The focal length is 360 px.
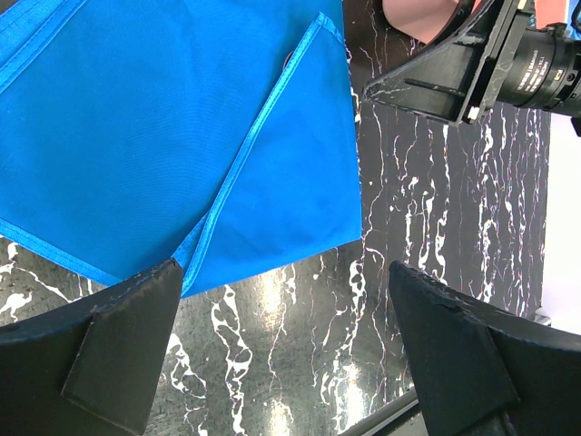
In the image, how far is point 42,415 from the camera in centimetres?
6.6

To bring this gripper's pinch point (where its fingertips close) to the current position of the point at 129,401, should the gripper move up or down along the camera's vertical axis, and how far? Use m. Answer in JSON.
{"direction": "down", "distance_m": 0.032}

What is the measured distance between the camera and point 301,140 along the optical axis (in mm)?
336

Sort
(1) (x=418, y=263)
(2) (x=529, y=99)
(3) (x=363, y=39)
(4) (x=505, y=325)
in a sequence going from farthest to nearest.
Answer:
1. (1) (x=418, y=263)
2. (3) (x=363, y=39)
3. (2) (x=529, y=99)
4. (4) (x=505, y=325)

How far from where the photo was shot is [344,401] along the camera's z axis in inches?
16.18

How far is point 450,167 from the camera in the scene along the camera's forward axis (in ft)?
1.65

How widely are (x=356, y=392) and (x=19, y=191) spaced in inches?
15.39

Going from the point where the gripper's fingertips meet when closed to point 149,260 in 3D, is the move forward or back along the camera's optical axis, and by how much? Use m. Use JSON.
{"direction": "forward", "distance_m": 0.116}

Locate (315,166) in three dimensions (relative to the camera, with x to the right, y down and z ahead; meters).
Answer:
(0.023, -0.053, 0.345)

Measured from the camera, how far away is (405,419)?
48.7 centimetres

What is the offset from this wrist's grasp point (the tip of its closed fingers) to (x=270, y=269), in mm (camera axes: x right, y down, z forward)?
(-17, 23, 164)

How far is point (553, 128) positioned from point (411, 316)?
0.81 meters

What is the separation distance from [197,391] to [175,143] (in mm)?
206

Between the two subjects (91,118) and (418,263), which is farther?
(418,263)

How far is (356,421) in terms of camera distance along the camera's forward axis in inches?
16.79

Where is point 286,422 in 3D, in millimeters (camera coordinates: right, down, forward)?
(-6, 207, 361)

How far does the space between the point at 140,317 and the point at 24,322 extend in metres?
0.03

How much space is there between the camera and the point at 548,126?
70.1cm

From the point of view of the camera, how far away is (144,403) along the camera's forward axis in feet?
0.36

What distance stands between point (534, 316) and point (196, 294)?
0.76 metres

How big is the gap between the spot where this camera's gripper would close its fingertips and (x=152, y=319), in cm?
5.7

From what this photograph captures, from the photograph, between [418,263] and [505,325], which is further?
[418,263]

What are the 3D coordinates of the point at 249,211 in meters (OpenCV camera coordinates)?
(-0.037, -0.009, 0.309)

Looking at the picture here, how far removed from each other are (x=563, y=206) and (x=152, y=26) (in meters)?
0.84

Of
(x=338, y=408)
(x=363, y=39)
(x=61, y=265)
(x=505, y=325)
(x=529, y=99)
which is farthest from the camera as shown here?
(x=338, y=408)

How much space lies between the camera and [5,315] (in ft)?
0.72

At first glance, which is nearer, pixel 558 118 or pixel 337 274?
pixel 337 274
